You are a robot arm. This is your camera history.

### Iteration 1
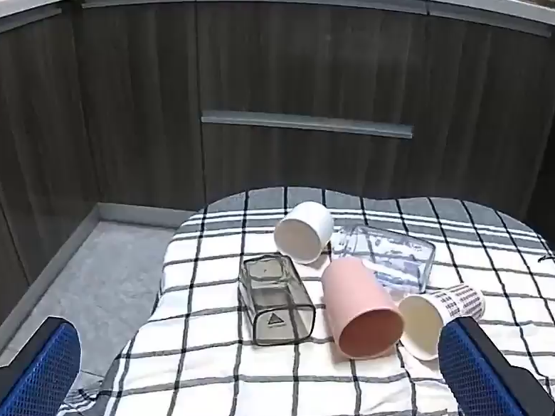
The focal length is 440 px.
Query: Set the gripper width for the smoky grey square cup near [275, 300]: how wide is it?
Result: Approximately 2.9 inches
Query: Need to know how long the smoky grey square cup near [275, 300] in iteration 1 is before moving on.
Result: Approximately 4.2 inches

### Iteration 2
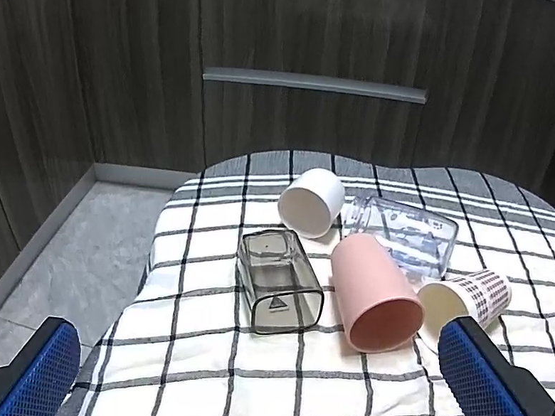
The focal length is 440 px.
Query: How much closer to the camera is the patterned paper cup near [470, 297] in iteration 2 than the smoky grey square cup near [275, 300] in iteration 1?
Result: 5.3 inches
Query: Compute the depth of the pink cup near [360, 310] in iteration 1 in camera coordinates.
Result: Approximately 16.3 inches
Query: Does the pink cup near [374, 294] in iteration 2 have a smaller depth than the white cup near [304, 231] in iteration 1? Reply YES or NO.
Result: YES
